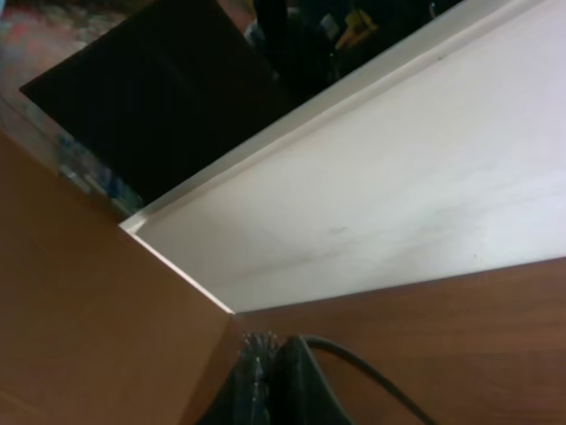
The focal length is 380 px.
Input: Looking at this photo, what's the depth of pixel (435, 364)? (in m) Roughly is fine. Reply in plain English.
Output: It's roughly 0.58 meters from the lens.
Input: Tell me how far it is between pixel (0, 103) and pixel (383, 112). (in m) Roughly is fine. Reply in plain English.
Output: Best guess: 2.36 meters.
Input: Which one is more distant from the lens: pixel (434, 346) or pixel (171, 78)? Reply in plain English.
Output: Farther: pixel (171, 78)
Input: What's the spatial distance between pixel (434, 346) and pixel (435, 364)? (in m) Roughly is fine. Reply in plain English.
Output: It comes to 0.03 meters.
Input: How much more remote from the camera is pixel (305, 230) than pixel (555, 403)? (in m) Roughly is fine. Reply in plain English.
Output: Looks like 0.28 meters.
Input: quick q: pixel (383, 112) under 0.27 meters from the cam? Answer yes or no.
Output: No.
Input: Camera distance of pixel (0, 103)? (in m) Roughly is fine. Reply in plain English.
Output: The camera is 2.08 meters from pixel (0, 103).
